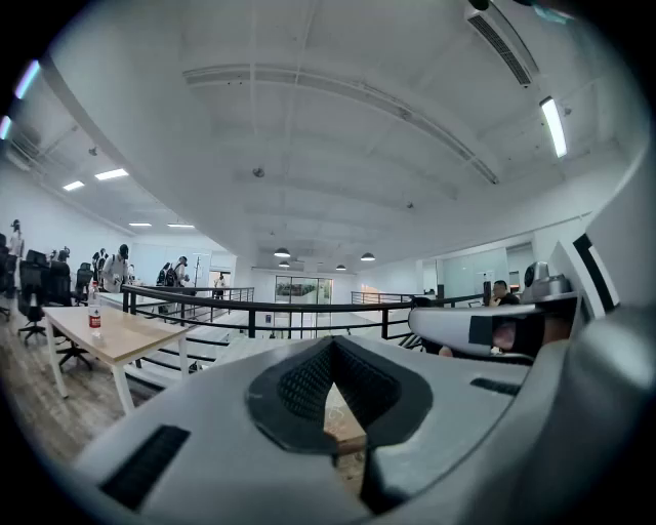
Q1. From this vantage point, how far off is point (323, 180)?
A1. It's about 352.3 cm away.

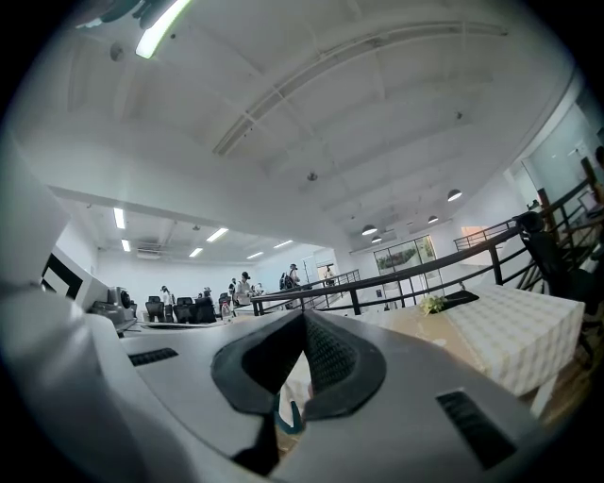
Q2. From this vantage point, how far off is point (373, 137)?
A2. It's about 266.7 cm away.

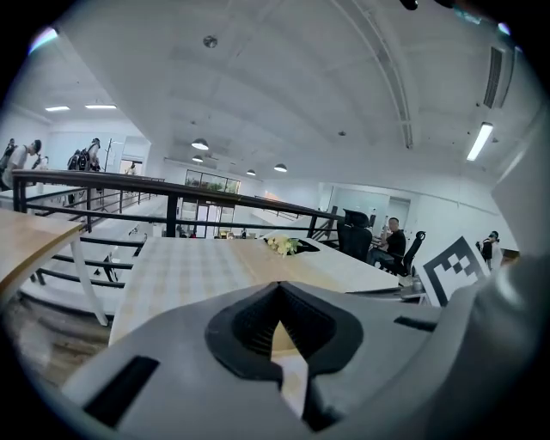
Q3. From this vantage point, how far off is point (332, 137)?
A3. It's about 393.1 cm away.

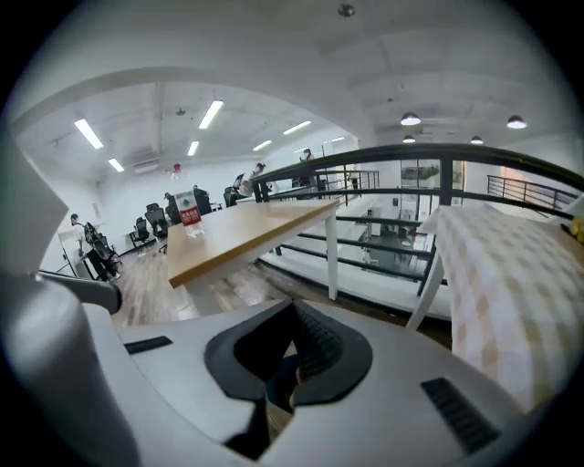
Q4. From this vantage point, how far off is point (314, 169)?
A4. It's about 90.5 cm away.

